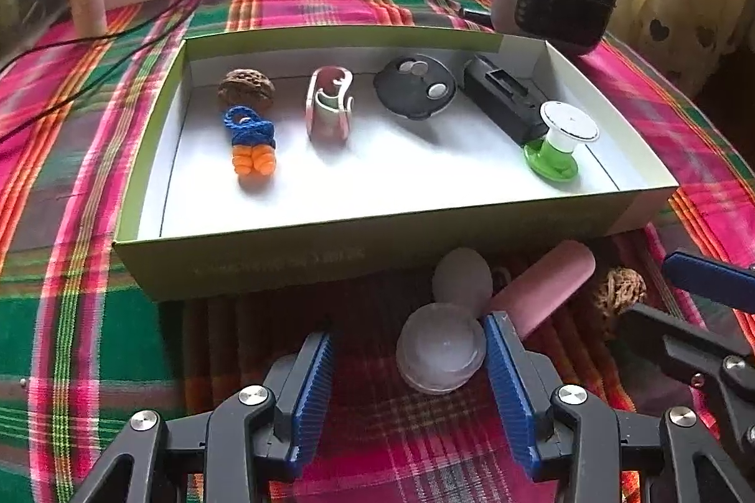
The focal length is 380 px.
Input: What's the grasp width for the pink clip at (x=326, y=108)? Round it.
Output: 1in
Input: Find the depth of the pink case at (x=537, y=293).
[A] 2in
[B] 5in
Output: [B] 5in
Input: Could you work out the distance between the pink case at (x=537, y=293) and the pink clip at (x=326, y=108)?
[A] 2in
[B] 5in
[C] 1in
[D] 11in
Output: [B] 5in
